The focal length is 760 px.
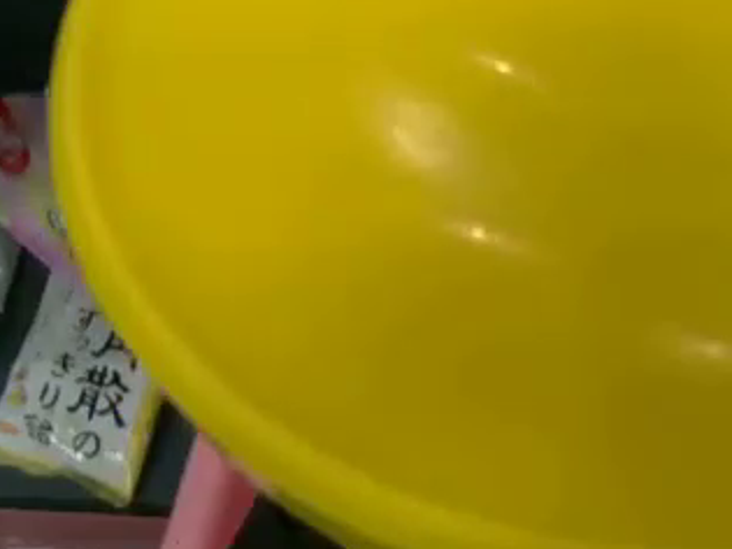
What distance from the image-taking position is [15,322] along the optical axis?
605 mm

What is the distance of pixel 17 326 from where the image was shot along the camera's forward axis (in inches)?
23.66

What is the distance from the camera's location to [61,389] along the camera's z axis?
499mm

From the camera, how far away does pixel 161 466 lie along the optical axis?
0.47 metres

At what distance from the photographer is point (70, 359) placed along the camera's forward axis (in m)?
0.51

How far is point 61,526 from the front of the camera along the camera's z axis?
49.7cm
